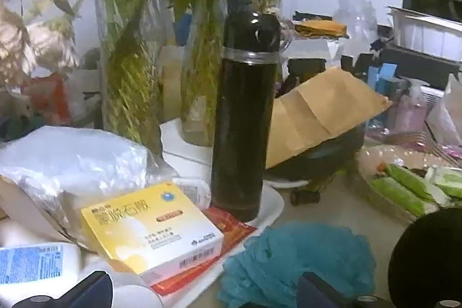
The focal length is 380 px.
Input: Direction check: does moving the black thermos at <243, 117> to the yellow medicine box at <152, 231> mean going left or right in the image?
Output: Left
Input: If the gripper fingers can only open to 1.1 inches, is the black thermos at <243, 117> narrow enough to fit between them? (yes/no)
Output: No
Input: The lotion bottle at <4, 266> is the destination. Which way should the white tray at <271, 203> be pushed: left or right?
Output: Left
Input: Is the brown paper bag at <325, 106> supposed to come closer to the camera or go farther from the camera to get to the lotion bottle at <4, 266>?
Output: Closer
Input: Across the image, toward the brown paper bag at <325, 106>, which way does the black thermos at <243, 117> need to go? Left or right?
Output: Right
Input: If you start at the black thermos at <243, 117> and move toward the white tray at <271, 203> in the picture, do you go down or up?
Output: Down
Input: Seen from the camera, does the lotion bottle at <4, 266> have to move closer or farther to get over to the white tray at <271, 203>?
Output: Farther
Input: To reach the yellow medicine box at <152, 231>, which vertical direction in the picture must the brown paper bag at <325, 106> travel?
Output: Down
